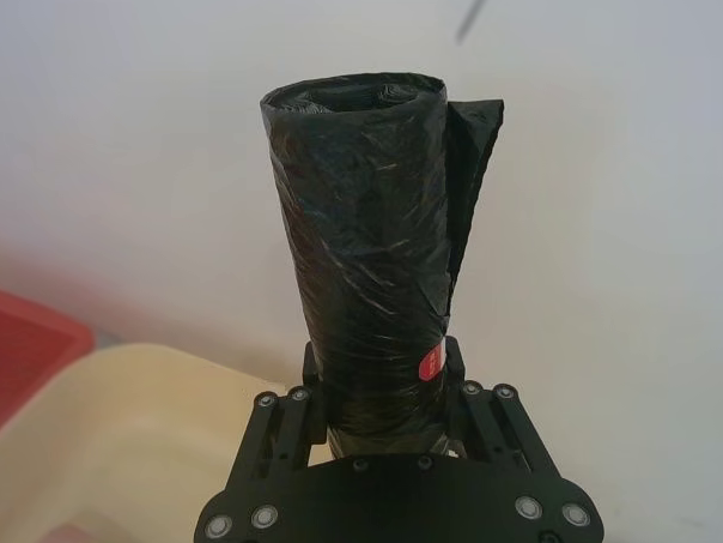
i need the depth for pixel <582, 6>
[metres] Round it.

It's 0.17 m away.

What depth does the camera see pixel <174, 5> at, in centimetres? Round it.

Somewhere near 21 cm.

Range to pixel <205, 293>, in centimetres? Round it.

About 33 cm from the camera.

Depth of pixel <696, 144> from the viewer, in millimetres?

190 mm or so.

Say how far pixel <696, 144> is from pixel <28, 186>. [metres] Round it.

About 0.38 m.

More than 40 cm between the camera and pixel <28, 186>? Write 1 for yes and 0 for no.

0

